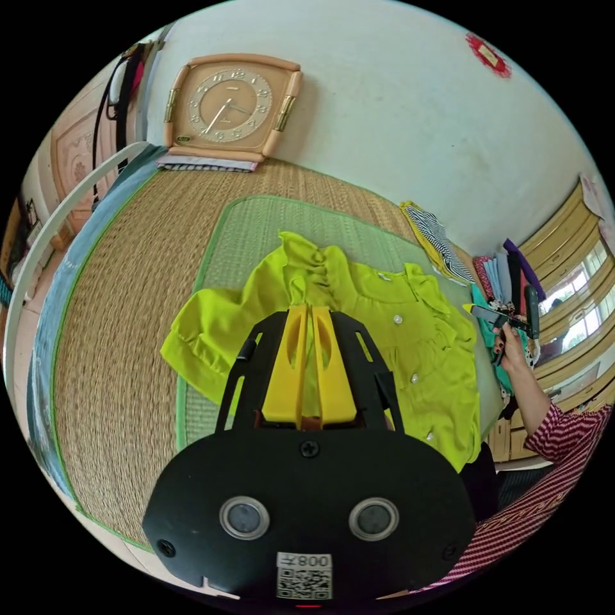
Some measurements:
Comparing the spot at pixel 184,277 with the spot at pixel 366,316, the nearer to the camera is the spot at pixel 184,277.
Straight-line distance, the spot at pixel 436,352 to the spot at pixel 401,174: 75.9 cm.
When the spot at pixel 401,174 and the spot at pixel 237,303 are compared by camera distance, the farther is the spot at pixel 401,174.
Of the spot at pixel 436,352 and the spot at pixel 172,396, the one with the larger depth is the spot at pixel 436,352.
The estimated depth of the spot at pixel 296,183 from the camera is 49.4 cm.
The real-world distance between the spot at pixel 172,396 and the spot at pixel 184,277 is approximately 19.0 cm.
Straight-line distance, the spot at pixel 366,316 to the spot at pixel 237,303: 25.0 cm.
